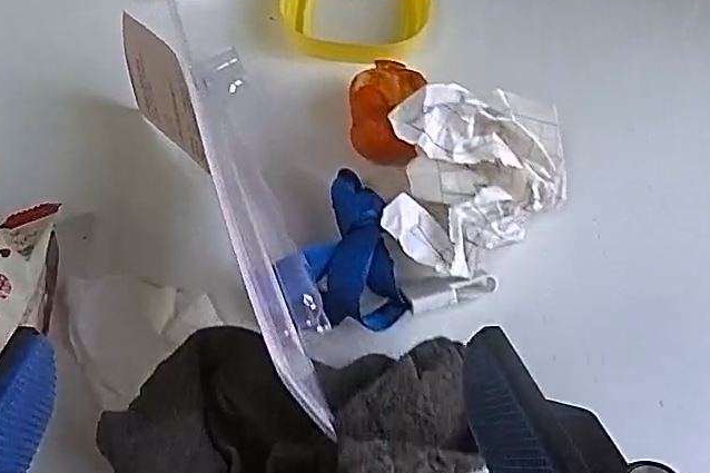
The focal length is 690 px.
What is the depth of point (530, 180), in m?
0.23
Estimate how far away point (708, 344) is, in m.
0.22
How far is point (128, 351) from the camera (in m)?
0.24
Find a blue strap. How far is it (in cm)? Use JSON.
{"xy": [355, 263], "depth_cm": 23.6}
